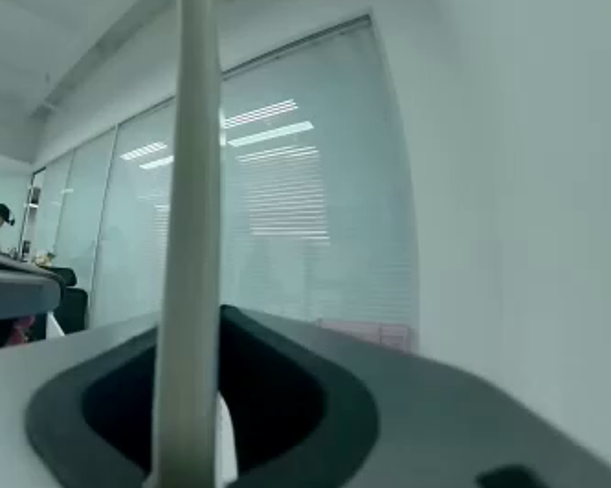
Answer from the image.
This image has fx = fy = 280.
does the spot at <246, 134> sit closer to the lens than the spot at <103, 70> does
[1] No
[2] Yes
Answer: 2
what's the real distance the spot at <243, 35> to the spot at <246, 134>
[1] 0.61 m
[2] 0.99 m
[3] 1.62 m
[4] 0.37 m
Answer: 1
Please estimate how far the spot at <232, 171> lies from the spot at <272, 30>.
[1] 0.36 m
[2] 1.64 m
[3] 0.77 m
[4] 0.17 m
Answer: 3
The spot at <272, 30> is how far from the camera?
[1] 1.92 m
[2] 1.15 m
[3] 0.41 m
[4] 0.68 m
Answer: 2
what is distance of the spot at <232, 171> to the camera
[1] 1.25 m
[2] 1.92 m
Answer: 1
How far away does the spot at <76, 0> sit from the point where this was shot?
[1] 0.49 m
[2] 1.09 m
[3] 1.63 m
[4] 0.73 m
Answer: 2
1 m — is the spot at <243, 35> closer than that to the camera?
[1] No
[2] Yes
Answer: 1
